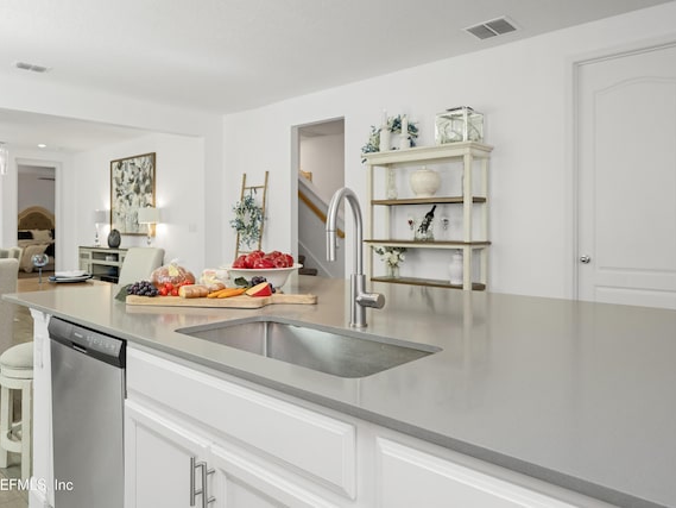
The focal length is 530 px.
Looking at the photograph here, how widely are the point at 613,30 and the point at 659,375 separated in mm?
3299

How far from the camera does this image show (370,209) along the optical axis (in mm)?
4503

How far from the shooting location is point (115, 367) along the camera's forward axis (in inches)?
57.3

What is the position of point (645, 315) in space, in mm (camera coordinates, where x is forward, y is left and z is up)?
(1641, -933, -188)

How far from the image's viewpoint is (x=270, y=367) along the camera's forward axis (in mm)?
1044

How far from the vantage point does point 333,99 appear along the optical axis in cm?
524

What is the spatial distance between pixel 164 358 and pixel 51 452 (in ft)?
2.81

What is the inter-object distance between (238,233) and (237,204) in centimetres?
36

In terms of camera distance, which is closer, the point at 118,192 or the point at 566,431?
the point at 566,431

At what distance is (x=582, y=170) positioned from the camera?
3.74 meters

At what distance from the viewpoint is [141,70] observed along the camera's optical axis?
4648 millimetres

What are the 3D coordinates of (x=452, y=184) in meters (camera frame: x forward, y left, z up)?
(4.29, -0.91, 0.55)

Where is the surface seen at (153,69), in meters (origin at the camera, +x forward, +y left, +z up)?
(4.62, 1.62, 1.62)

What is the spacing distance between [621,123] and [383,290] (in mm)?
2352

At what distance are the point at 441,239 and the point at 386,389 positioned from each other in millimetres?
3546

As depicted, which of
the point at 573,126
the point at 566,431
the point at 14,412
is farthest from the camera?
the point at 573,126

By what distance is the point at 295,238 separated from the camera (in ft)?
18.8

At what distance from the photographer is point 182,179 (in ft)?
23.1

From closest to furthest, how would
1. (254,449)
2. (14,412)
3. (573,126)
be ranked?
(254,449)
(14,412)
(573,126)

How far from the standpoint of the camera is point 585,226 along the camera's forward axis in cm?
374

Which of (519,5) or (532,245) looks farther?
(532,245)

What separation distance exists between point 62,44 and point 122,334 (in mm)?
3491

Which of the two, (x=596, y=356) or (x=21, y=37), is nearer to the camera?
(x=596, y=356)
